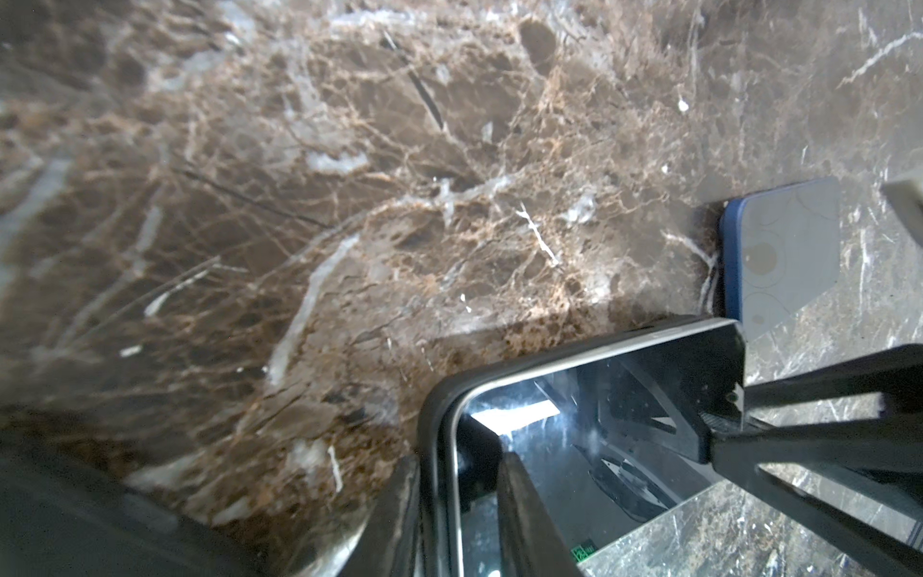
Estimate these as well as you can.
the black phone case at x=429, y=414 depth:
9.3 cm.
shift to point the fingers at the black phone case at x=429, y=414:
Left: 0.7 cm / up: 1.6 cm.
